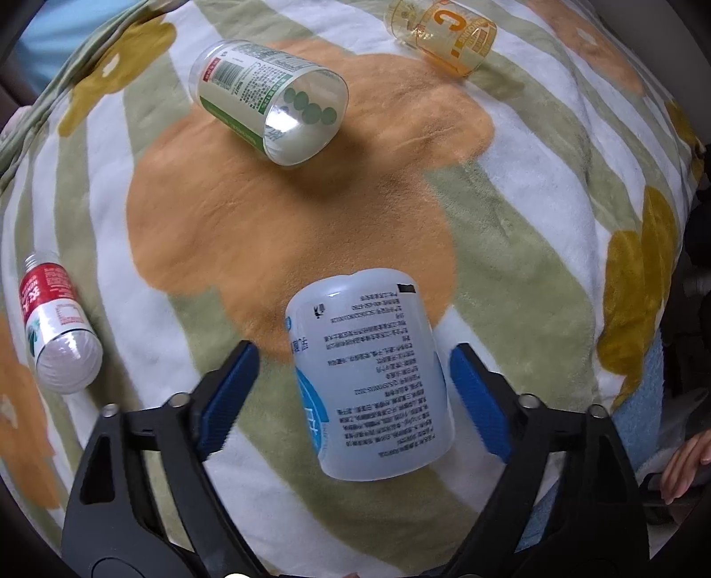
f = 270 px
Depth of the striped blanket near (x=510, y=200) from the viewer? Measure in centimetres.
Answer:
15.2cm.
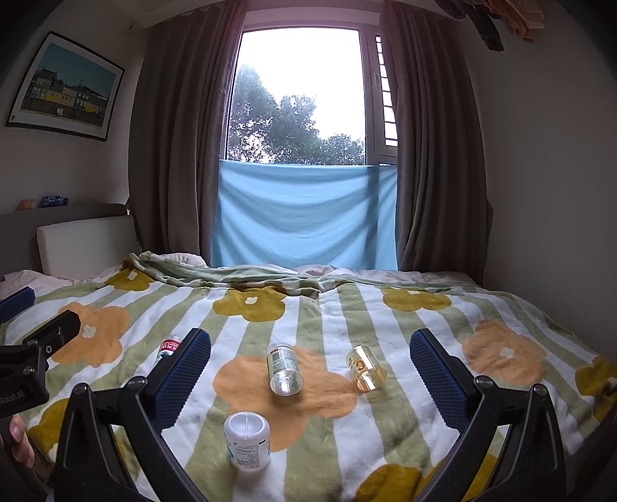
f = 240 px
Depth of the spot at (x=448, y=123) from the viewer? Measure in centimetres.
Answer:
100.7cm.
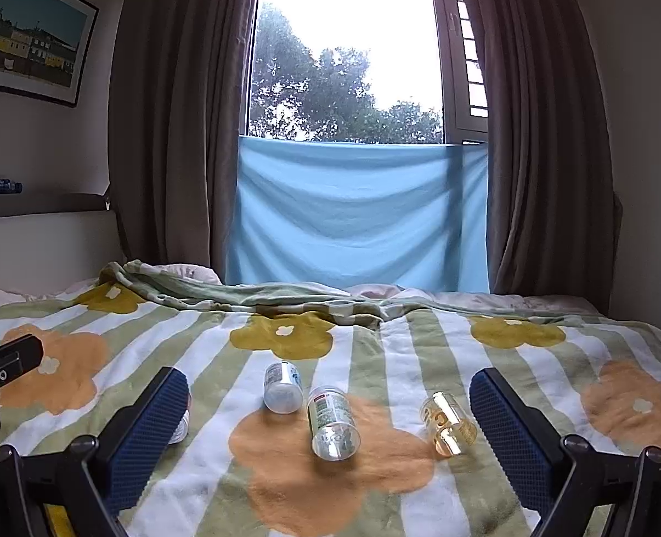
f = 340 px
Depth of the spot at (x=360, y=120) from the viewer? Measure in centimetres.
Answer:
132.2cm.
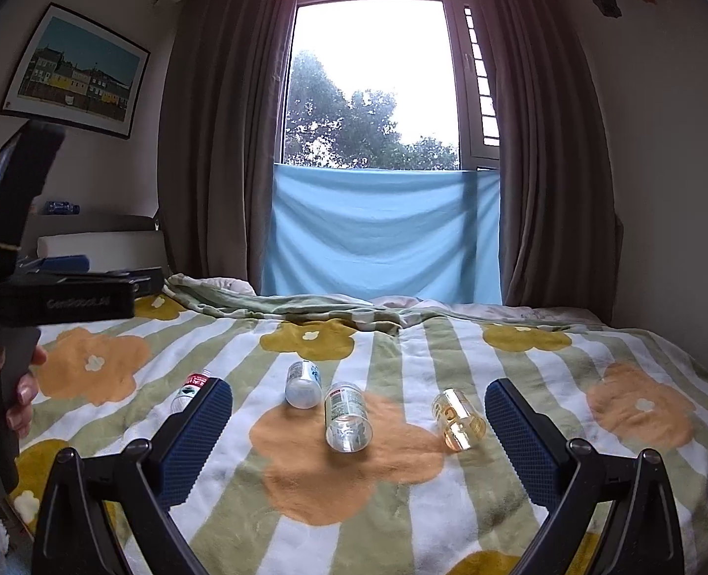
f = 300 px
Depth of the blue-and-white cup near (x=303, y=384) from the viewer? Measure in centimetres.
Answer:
47.4cm.
